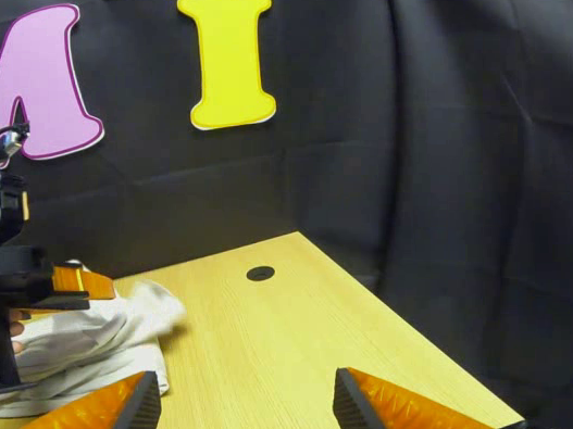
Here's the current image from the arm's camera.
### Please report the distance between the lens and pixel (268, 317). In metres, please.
Looks like 0.517 metres.

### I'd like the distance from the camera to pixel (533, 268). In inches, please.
About 23.7 inches from the camera.

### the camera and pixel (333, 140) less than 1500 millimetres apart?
yep

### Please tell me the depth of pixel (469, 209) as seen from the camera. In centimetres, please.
It's about 68.2 centimetres away.

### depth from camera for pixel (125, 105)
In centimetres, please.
Pixel (125, 105) sits about 51.6 centimetres away.

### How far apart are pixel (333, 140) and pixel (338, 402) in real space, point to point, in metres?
About 0.683 metres.

